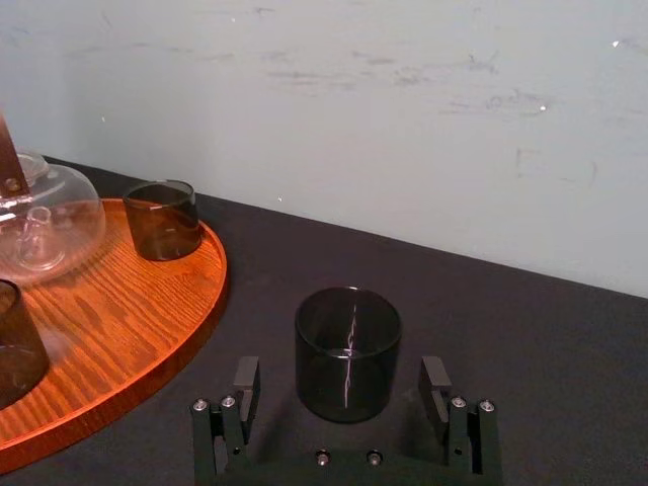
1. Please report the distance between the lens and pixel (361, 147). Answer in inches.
approx. 17 inches
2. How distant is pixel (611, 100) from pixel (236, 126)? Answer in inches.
approx. 15 inches
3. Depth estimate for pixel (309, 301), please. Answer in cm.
approx. 26 centimetres
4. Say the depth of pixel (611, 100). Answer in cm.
approx. 32 centimetres
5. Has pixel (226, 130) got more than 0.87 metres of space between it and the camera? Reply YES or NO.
NO
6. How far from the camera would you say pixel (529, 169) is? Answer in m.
approx. 0.37 metres
